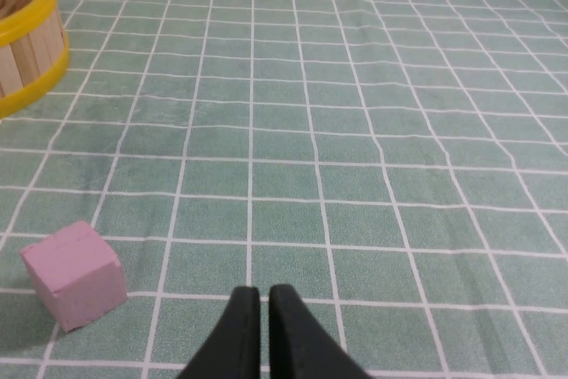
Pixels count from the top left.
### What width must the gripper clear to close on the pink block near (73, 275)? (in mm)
Approx. 44 mm.

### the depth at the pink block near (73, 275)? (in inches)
Approx. 8.7 in.

